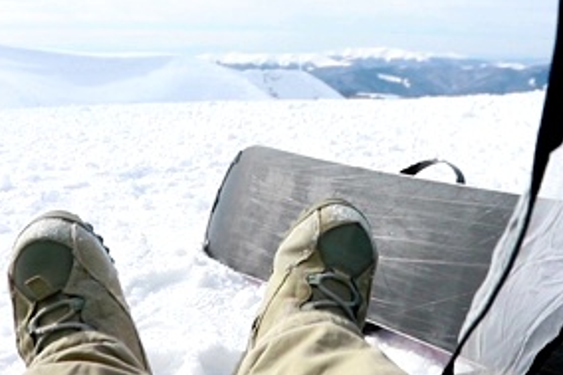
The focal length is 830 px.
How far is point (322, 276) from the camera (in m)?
0.84
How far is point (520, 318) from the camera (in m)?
0.71
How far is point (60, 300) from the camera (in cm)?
82.2
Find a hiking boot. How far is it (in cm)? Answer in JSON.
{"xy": [66, 286], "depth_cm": 83.6}
